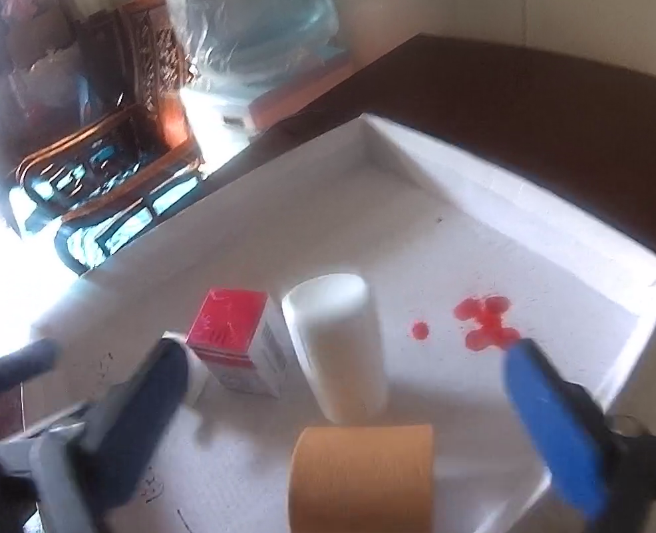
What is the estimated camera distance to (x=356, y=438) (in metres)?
0.130

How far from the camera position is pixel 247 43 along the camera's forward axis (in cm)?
57.4

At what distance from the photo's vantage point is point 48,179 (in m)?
1.181

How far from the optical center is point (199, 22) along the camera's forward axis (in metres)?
0.548

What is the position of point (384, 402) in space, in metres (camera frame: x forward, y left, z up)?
(0.183, -0.026, -0.064)

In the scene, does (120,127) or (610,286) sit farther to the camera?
(120,127)

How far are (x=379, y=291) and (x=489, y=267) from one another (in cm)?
6.6

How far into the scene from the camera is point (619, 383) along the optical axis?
4.87 inches

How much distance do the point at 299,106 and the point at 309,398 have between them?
568 millimetres

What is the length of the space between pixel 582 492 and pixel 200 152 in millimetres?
949

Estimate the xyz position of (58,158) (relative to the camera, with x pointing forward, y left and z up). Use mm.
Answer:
(1166, 945, 346)

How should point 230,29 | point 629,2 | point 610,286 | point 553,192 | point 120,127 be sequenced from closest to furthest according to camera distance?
point 610,286
point 553,192
point 629,2
point 230,29
point 120,127

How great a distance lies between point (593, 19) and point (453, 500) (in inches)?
22.77

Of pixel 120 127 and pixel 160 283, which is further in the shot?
pixel 120 127

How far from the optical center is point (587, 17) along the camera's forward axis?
0.395m

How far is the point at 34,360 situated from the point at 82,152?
4.400 feet

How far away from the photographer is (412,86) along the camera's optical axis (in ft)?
1.368

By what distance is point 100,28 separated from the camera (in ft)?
4.149

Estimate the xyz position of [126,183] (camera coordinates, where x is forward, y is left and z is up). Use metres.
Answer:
(0.809, 0.443, 0.171)

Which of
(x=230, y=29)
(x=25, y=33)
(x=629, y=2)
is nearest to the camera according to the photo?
(x=629, y=2)

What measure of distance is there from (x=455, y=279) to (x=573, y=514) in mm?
145

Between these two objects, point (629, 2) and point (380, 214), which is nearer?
point (380, 214)

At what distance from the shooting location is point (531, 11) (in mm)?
446
